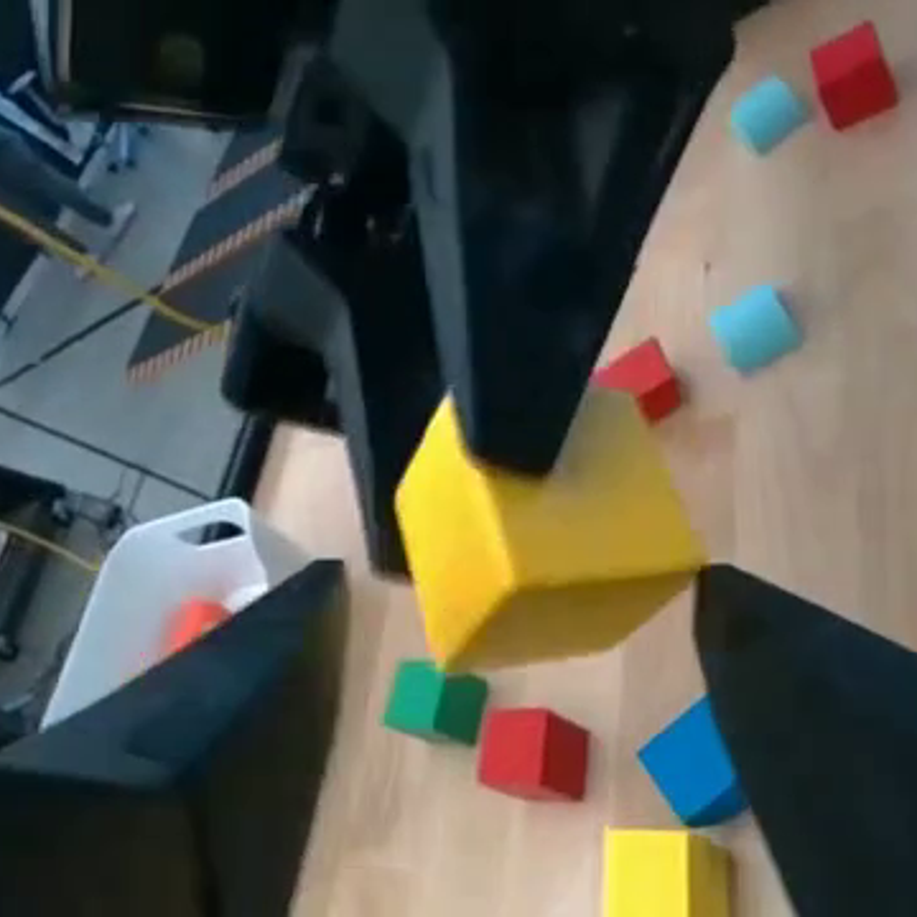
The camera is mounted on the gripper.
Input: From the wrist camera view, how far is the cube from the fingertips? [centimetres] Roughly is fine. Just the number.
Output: 1
